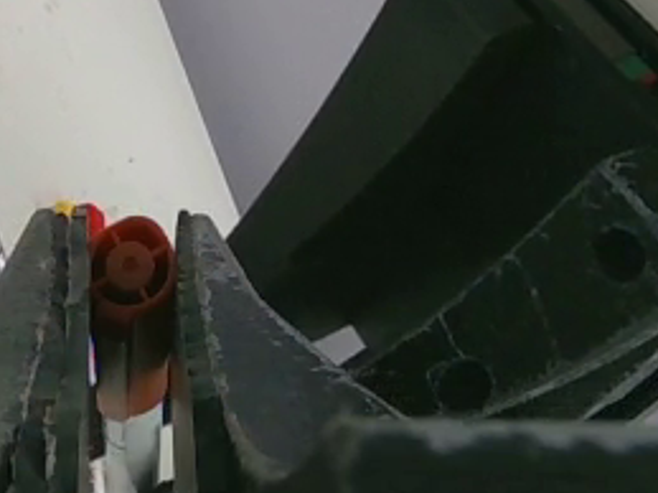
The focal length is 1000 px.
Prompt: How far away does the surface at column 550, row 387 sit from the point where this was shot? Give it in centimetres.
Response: around 16.1 centimetres

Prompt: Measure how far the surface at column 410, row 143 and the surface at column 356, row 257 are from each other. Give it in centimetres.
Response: around 2.9 centimetres

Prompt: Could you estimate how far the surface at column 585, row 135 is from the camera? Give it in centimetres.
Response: around 16.4 centimetres

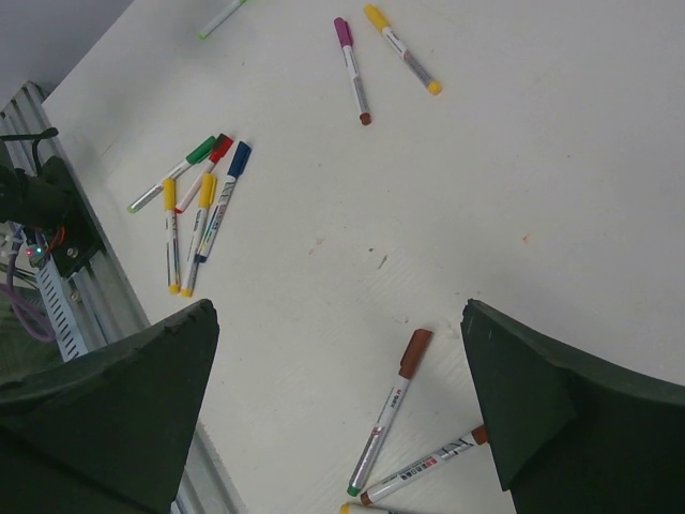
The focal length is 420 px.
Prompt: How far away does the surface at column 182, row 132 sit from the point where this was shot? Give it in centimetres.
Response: around 51.7 centimetres

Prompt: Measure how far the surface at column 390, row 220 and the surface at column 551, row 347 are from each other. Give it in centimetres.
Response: around 28.5 centimetres

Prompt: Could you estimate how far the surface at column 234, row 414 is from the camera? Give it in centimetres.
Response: around 38.5 centimetres

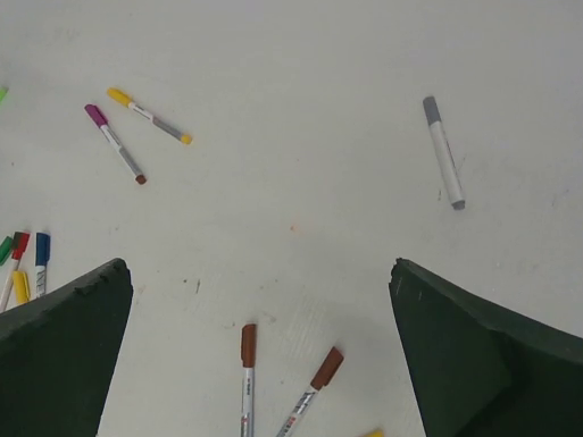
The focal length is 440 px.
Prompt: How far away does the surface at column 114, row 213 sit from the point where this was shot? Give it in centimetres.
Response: around 51.2 centimetres

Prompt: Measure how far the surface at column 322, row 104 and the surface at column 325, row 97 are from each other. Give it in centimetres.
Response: around 1.0 centimetres

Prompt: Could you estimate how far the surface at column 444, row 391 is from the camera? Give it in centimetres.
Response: around 10.8 centimetres

